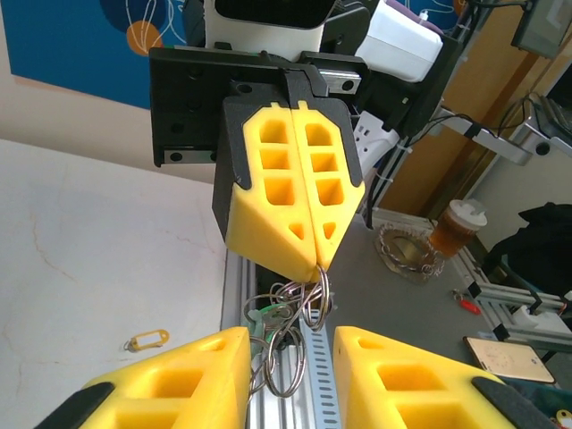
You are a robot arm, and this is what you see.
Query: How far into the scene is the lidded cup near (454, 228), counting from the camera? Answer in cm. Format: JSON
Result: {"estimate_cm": 80.9}
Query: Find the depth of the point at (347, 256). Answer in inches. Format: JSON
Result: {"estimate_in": 29.4}
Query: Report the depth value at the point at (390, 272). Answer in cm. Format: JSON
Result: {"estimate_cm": 75.3}
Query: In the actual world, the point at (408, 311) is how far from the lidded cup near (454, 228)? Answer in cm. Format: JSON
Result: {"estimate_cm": 25.3}
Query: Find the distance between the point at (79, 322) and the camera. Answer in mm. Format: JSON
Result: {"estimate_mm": 466}
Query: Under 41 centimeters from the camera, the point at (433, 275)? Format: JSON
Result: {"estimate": false}
